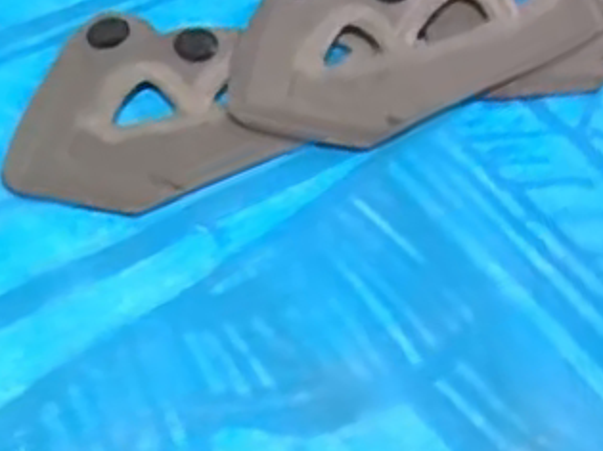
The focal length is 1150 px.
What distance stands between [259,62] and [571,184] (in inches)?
5.73

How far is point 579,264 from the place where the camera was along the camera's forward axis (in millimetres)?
443

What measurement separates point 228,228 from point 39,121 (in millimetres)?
102

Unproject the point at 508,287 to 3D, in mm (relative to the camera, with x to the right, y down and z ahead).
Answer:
(77, 24, 434)

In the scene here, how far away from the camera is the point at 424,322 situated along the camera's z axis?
1.380 feet

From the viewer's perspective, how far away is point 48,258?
17.31 inches

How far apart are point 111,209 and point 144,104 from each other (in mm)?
60

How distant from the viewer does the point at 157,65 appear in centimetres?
51.6

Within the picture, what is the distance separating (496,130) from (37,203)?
0.643 feet

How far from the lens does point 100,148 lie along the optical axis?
0.48 metres

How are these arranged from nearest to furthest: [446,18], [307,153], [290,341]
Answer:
[290,341], [307,153], [446,18]

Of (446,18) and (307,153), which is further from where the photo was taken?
(446,18)

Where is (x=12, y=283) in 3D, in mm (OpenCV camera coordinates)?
(-110, 22, 431)

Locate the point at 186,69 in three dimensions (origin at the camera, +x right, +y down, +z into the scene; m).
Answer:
(-0.051, -0.069, 0.515)

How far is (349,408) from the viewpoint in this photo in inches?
15.41

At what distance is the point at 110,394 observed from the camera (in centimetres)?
39.6

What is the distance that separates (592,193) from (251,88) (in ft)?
0.49

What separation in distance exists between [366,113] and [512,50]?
0.256 feet

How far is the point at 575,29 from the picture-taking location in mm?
540

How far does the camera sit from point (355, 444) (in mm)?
380

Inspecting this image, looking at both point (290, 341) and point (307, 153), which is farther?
point (307, 153)

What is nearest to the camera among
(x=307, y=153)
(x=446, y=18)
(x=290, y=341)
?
(x=290, y=341)
